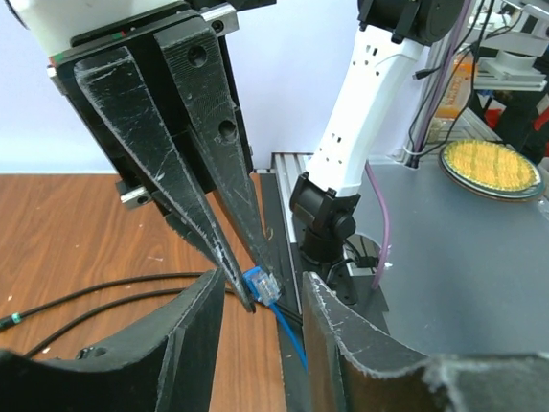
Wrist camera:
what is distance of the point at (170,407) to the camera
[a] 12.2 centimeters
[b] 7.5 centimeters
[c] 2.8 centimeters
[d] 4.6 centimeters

b

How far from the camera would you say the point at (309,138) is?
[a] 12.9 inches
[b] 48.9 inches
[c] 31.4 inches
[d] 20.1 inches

c

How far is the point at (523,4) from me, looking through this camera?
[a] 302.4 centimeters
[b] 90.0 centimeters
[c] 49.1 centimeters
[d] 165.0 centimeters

c

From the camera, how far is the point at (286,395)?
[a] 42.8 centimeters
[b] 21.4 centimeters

a

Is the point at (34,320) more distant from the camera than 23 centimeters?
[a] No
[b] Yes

b

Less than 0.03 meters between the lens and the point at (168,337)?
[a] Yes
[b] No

b

